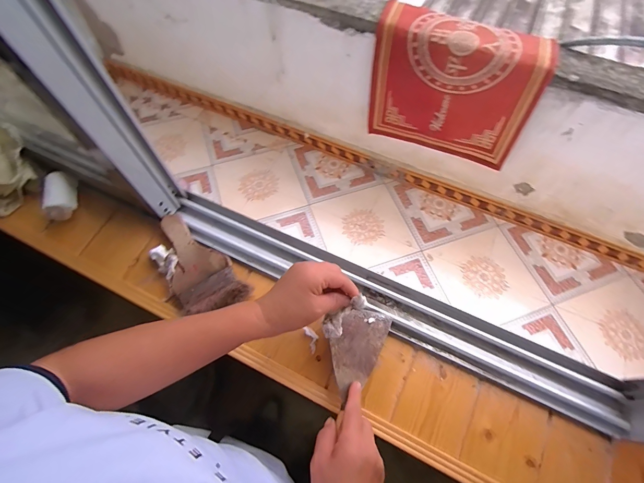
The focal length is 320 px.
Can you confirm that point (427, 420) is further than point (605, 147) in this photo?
No

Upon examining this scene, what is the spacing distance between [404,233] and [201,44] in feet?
4.610

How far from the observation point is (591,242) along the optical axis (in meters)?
1.437

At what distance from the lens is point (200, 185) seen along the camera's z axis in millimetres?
1707

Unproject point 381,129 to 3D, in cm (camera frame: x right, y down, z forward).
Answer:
(26.1, -49.3, 142.1)

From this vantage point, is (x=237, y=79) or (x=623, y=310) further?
(x=237, y=79)

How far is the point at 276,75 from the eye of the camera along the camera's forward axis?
60.54 inches

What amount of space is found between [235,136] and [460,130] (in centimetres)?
118.6

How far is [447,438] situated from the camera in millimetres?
415

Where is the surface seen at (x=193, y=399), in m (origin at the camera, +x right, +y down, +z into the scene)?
(-0.382, 0.469, 0.959)

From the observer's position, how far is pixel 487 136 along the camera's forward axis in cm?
122.2

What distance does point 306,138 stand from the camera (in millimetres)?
1722

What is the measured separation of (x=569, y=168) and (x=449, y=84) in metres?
0.580

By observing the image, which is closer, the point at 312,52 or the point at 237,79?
the point at 312,52

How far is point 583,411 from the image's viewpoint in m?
0.414

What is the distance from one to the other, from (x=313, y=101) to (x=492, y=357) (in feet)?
4.587

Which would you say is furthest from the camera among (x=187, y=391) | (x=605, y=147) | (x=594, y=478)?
(x=605, y=147)

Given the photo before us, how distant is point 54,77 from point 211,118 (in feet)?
5.586

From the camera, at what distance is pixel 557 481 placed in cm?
39.1

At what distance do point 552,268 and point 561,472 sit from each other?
1292mm

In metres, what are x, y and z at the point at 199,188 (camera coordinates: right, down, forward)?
(-0.649, -0.280, 1.702)

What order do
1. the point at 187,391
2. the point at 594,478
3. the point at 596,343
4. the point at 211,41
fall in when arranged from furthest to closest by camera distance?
1. the point at 211,41
2. the point at 596,343
3. the point at 187,391
4. the point at 594,478

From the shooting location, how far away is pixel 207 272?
0.494m
